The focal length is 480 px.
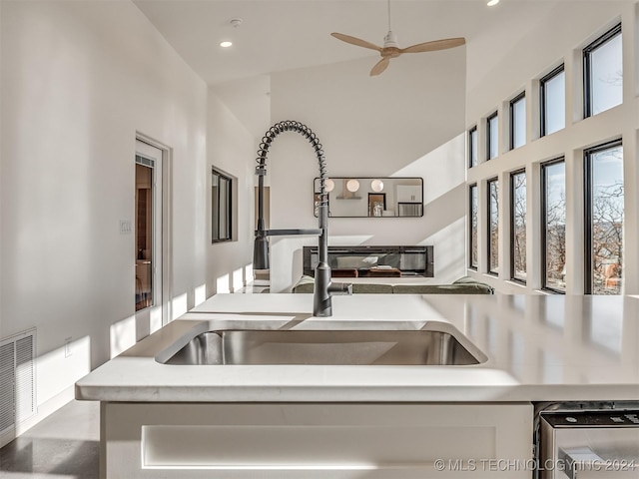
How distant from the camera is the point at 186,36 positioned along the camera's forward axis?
194 inches

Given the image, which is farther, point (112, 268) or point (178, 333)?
point (112, 268)

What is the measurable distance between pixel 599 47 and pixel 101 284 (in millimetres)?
4859

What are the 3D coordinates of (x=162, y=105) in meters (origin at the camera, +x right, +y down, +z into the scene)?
(-1.58, -1.35, 4.87)

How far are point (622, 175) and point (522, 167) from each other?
195 cm

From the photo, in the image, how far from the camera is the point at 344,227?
6852 mm

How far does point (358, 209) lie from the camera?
682 centimetres

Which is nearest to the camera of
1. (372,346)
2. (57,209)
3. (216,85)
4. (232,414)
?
(232,414)

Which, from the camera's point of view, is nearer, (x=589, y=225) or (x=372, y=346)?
(x=372, y=346)

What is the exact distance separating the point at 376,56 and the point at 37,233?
5254 mm

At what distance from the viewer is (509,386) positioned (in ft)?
2.46

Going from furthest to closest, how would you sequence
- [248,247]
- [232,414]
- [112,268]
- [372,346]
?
[248,247] > [112,268] > [372,346] > [232,414]

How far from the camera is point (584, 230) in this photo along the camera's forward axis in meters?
4.82

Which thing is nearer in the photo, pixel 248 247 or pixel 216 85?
pixel 216 85

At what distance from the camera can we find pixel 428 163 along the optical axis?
22.5 feet

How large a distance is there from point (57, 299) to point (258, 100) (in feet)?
17.9

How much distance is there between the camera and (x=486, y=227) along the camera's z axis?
25.8 feet

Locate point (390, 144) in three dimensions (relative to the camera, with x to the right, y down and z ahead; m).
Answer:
(1.01, -1.35, 6.83)

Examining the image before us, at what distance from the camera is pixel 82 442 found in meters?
2.49

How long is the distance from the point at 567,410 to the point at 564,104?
5.16 metres

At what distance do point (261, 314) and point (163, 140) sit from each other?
399 centimetres

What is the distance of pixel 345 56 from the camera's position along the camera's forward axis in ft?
21.2

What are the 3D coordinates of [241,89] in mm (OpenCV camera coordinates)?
(-1143, -2192, 7047)
